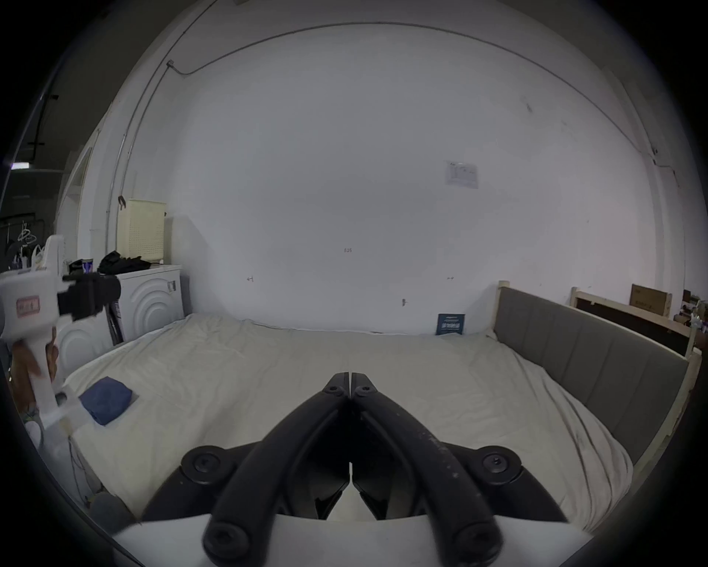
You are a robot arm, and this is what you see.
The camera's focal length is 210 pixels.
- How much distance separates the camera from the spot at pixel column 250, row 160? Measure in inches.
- 44.8 in.
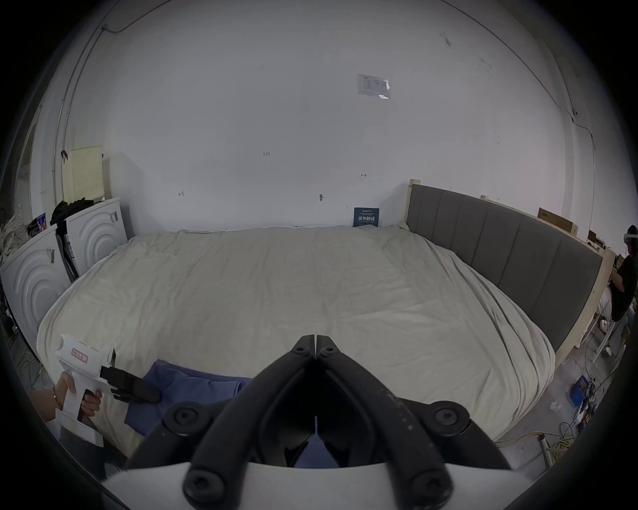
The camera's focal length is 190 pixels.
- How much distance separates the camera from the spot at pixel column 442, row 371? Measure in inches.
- 11.2 in.
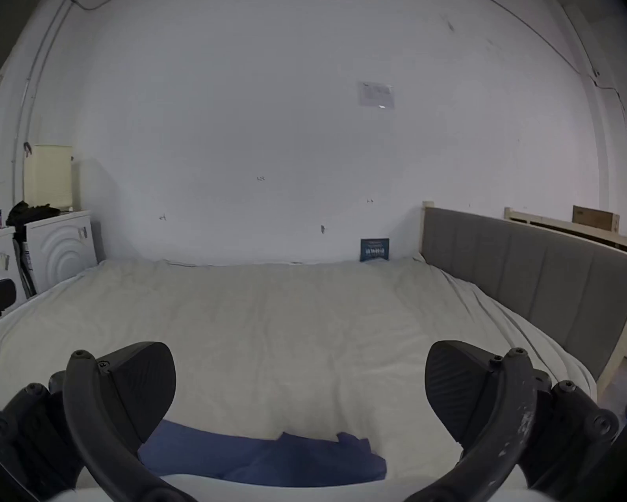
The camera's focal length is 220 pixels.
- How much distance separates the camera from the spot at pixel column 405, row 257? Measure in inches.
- 48.4 in.
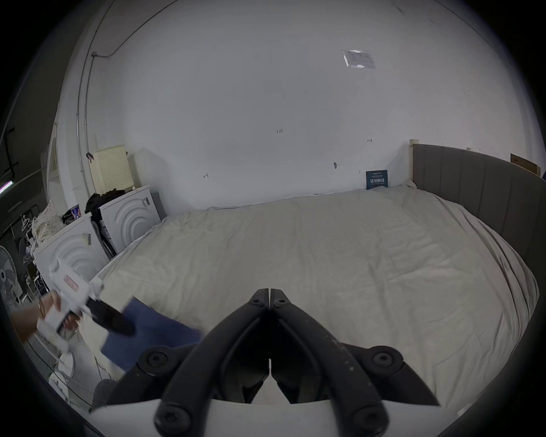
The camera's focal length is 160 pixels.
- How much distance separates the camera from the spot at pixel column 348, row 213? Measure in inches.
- 27.3 in.
